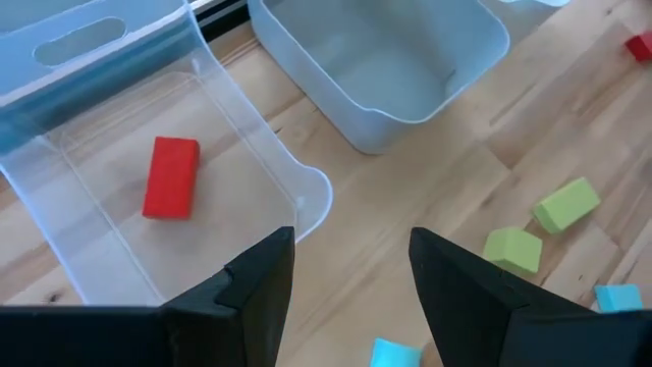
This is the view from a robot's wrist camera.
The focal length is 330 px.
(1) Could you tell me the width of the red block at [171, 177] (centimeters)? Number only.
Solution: 3.4
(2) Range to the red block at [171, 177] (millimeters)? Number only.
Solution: 245
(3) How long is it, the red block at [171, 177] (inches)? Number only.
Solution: 2.5
